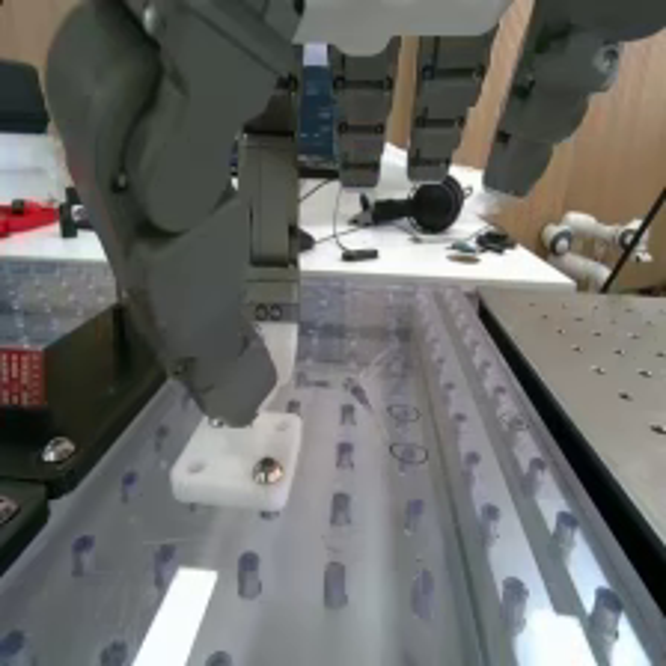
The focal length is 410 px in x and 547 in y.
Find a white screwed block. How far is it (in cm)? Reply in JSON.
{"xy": [230, 474], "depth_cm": 13.5}
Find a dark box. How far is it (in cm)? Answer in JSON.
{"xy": [93, 373], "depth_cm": 18.7}
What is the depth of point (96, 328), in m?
0.229
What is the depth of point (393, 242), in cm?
82.3
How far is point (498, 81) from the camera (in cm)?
221.2
